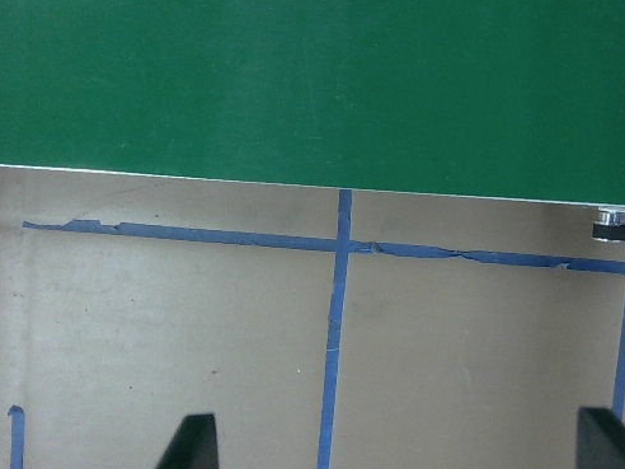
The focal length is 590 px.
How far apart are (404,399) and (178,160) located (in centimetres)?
26.2

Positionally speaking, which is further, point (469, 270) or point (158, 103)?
point (469, 270)

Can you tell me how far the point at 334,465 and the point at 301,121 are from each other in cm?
28.5

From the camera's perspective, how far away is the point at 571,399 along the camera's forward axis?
1.575ft

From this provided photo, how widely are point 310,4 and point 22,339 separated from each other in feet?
1.133

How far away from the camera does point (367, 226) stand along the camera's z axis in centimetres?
46.9

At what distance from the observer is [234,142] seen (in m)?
0.391

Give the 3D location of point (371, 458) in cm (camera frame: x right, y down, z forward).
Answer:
(4.9, 18.4, 49.1)

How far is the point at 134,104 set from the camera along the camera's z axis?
1.286ft

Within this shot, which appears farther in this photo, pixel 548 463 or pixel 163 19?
pixel 548 463

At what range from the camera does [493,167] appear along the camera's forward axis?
38.6 cm

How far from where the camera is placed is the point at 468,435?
48.6cm

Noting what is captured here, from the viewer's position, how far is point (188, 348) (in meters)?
0.486

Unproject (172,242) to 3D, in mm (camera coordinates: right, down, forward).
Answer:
(-111, 6, 476)

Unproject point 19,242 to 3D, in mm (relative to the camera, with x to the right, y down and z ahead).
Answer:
(-230, 6, 480)

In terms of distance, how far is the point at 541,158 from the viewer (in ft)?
1.260

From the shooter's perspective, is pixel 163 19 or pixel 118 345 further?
pixel 118 345

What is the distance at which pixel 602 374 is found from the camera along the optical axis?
1.564 ft

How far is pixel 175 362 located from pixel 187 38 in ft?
0.831

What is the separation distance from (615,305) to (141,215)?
388mm

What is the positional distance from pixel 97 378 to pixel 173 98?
0.242 m
